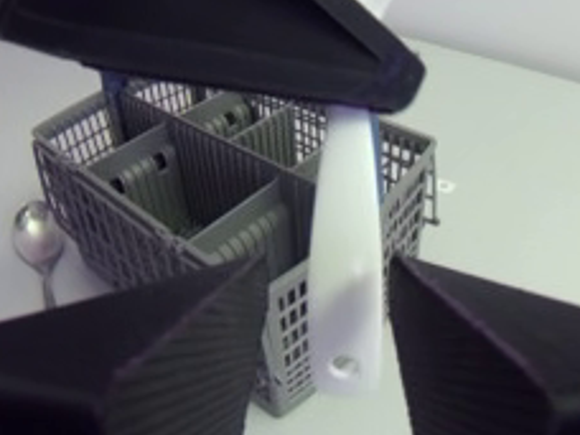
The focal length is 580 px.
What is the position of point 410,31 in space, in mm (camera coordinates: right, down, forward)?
(159, -243, 724)

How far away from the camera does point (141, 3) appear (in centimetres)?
9.9

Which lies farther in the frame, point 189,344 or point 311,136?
point 311,136

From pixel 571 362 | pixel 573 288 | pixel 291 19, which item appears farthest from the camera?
pixel 573 288

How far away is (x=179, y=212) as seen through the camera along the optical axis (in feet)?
1.313

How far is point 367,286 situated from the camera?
0.103 meters

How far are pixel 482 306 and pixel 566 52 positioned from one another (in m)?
0.647

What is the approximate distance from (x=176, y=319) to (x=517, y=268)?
378 mm

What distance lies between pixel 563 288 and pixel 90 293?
1.109 feet

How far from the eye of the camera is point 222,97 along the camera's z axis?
0.398 m

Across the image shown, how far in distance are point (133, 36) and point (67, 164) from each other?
0.245 metres

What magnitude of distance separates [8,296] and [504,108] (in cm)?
50.1

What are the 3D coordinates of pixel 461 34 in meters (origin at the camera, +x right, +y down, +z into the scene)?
(0.217, -0.228, 0.681)

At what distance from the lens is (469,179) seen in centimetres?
48.1

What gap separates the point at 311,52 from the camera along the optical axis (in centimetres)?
10.2

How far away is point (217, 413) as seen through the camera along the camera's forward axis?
8.0 cm

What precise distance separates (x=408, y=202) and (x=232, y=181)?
4.16 inches

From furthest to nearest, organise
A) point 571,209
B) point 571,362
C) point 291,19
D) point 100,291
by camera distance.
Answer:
point 571,209
point 100,291
point 291,19
point 571,362

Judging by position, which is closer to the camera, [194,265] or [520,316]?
[520,316]

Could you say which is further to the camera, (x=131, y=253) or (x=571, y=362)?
(x=131, y=253)

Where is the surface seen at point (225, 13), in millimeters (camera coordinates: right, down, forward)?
(-12, -37, 100)

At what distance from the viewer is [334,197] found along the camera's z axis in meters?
0.105

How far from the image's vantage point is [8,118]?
0.611m
